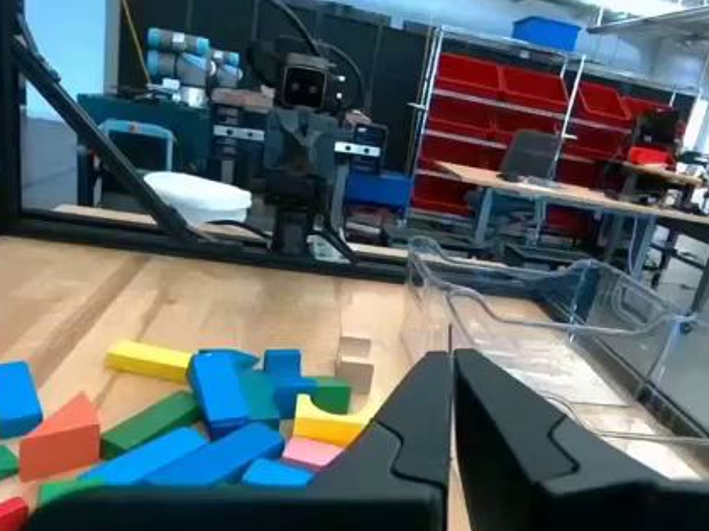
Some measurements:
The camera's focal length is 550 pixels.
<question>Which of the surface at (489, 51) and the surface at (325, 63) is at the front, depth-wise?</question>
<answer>The nearer one is the surface at (325, 63).</answer>
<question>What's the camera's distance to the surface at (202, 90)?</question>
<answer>That's 2.74 metres.</answer>
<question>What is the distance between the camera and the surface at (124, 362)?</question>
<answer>Maybe 0.46 metres.</answer>
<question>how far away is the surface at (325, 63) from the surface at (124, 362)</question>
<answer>Straight line: 0.36 metres.</answer>
